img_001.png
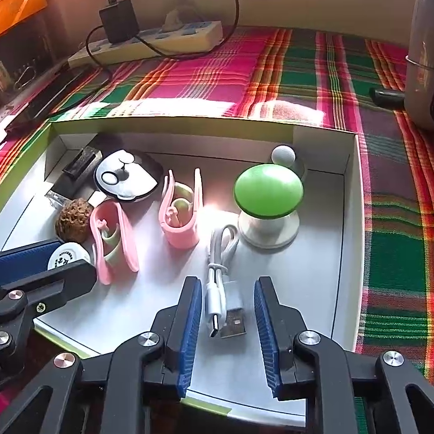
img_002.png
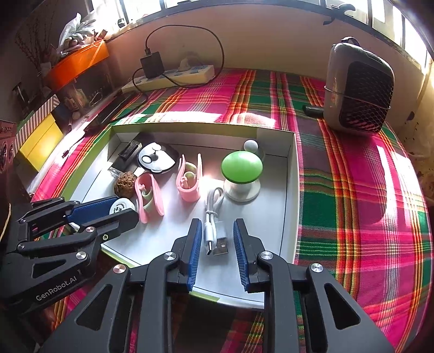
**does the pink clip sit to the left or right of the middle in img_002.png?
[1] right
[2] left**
[2]

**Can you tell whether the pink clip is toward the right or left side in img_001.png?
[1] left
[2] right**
[1]

